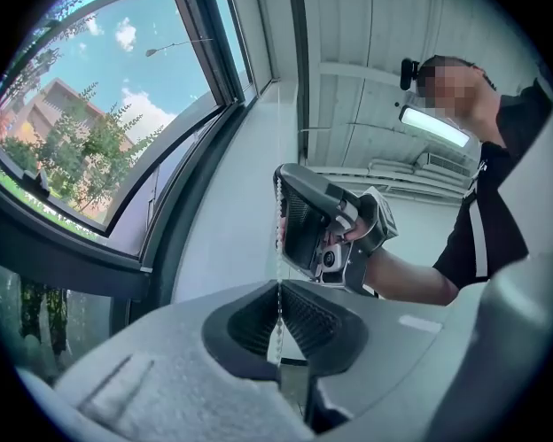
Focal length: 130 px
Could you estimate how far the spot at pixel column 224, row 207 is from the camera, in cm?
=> 33.4 cm
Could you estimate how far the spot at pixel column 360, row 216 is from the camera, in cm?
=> 14.7 cm
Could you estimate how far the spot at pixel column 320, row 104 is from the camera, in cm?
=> 114.6 cm
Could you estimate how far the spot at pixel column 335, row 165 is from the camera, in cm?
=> 191.9 cm
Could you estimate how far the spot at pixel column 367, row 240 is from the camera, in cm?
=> 13.4 cm
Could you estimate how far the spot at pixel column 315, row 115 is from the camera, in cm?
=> 113.0 cm
